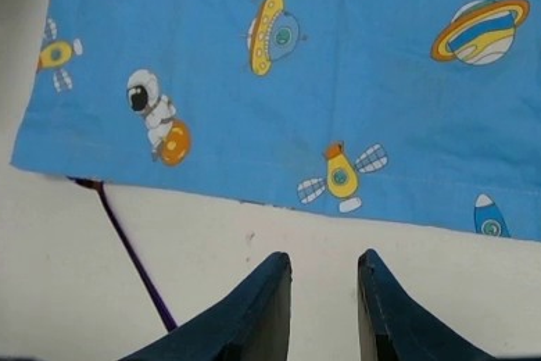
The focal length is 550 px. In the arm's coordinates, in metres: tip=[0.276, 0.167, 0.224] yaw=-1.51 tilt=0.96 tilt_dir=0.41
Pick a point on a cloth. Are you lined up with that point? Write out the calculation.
Cloth: pixel (480, 42)
Going straight down, the gripper lands at: (479, 221)
Error right in the image ≈ 0.002 m
Error up in the image ≈ 0.105 m
Image right, in the arm's axes = (cos(yaw), sin(yaw)) = (cos(-1.51), sin(-1.51)) = (0.061, -0.998)
Image up, in the arm's axes = (-sin(yaw), cos(yaw)) = (0.998, 0.061)
Move = error right × image right + error up × image up = 0.002 × (0.061, -0.998) + 0.105 × (0.998, 0.061) = (0.105, 0.004) m
New position = tip + move = (0.276, 0.167) + (0.105, 0.004) = (0.381, 0.171) m
Length of the move = √(0.105² + 0.004²) = 0.105 m
Lined up (within 0.02 m)? 0.105 ≥ 0.02, so no
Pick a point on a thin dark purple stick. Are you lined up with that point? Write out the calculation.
Thin dark purple stick: pixel (95, 185)
Going straight down, the gripper lands at: (479, 221)
Error right in the image ≈ -0.321 m
Error up in the image ≈ 0.027 m
Image right, in the arm's axes = (cos(yaw), sin(yaw)) = (cos(-1.51), sin(-1.51)) = (0.061, -0.998)
Image up, in the arm's axes = (-sin(yaw), cos(yaw)) = (0.998, 0.061)
Move = error right × image right + error up × image up = -0.321 × (0.061, -0.998) + 0.027 × (0.998, 0.061) = (0.007, 0.322) m
New position = tip + move = (0.276, 0.167) + (0.007, 0.322) = (0.283, 0.489) m
Length of the move = √(0.007² + 0.322²) = 0.322 m
Lined up (within 0.02 m)? 0.322 ≥ 0.02, so no
